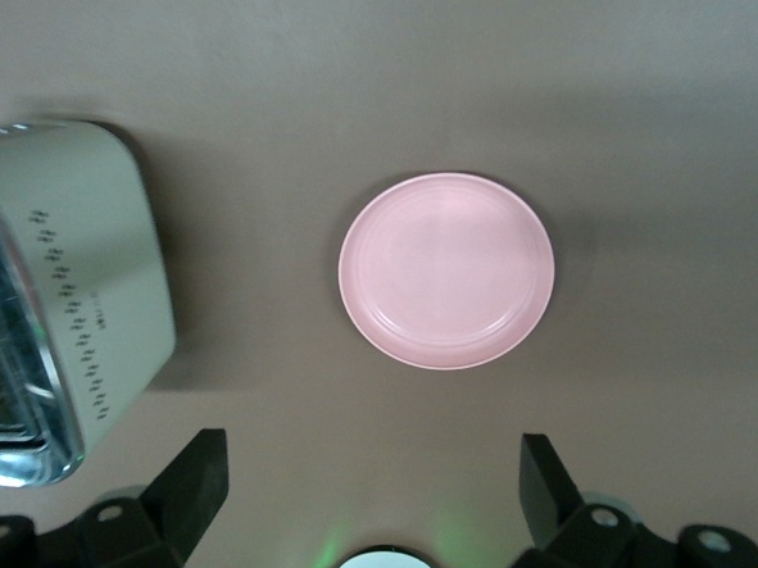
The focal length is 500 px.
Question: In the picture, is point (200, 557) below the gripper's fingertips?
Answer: yes

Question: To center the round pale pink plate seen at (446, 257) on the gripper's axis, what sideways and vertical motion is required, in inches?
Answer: right by 1.9 inches; up by 1.9 inches

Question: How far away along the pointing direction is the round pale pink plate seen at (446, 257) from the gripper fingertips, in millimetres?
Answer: 314 millimetres

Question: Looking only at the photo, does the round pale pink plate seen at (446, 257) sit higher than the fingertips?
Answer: yes

